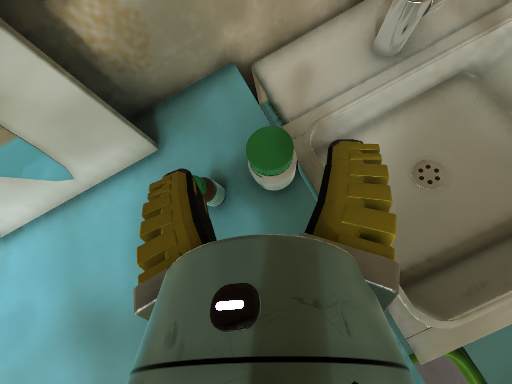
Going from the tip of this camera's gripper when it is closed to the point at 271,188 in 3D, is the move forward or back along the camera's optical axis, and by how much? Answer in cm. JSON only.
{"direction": "forward", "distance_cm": 11.7}

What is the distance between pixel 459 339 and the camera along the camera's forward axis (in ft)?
0.665

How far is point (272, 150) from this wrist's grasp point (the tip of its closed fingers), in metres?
0.074

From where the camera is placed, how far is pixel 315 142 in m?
0.335

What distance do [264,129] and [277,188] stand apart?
0.255 ft

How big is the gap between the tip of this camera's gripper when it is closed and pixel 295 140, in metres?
0.182

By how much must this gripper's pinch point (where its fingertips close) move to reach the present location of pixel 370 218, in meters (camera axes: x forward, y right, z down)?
(-0.055, 0.036, 0.015)

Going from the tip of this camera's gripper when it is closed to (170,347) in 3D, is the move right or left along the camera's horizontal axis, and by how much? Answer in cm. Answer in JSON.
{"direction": "left", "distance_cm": 1.8}

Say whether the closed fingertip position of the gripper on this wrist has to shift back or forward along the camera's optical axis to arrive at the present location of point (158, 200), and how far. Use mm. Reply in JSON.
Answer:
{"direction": "back", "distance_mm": 23}

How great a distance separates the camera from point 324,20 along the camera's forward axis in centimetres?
31.3

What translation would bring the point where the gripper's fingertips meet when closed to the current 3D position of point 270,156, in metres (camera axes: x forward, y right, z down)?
(0.063, 0.011, -0.028)

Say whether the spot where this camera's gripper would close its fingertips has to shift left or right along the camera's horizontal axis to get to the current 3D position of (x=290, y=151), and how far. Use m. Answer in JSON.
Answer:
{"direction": "right", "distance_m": 0.030}

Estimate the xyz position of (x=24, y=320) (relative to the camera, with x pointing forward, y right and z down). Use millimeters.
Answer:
(272, -335, 186)

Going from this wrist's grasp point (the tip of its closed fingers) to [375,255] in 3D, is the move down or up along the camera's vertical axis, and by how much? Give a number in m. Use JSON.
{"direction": "down", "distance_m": 0.024}

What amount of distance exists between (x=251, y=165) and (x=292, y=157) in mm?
42

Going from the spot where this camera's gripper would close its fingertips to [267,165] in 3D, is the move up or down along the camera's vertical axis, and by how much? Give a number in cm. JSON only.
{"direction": "up", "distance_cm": 1.9}

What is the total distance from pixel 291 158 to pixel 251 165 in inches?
1.60

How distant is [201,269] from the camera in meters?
0.044

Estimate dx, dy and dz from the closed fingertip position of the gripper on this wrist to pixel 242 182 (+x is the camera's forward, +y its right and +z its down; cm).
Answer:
(14.2, -2.1, -0.7)

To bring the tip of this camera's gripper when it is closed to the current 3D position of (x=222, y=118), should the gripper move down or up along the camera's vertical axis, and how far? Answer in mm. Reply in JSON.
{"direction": "up", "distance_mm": 105}
